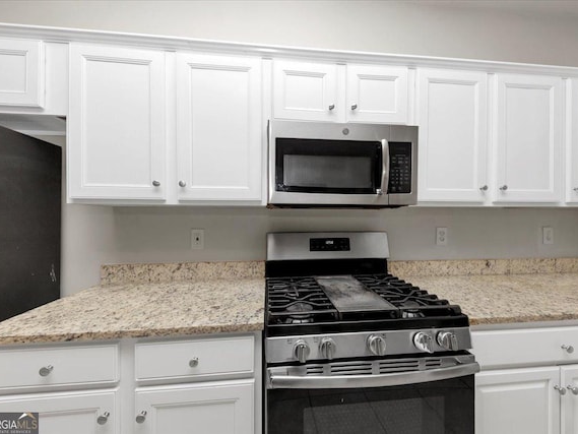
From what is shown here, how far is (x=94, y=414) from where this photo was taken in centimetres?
113

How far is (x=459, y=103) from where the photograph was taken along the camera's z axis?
168 centimetres

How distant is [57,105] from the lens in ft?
4.85

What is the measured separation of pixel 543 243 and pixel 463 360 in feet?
5.00

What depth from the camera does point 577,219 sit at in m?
2.13

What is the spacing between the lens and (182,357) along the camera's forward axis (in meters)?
1.14

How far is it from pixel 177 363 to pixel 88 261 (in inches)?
41.1

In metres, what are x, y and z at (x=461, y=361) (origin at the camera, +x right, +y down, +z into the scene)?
(0.64, 0.53, 1.14)

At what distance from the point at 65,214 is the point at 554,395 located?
2554 mm

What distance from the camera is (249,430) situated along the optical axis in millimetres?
1174

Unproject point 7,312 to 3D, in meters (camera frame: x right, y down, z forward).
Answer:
(-1.20, 0.41, 1.38)

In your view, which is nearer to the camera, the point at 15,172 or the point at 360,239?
the point at 15,172

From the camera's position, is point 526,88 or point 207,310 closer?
point 207,310

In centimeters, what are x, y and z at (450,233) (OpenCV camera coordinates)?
(108, 11, 205)

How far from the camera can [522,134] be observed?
1.72m

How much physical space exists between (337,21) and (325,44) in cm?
17

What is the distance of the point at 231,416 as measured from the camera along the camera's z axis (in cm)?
117

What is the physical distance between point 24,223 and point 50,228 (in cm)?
20

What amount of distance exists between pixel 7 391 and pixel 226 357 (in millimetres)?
727

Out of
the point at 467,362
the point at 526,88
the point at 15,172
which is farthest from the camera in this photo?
the point at 526,88

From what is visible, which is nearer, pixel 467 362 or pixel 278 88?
pixel 467 362

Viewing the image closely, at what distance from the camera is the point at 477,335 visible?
1250mm

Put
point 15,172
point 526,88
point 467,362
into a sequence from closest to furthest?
point 467,362 < point 15,172 < point 526,88
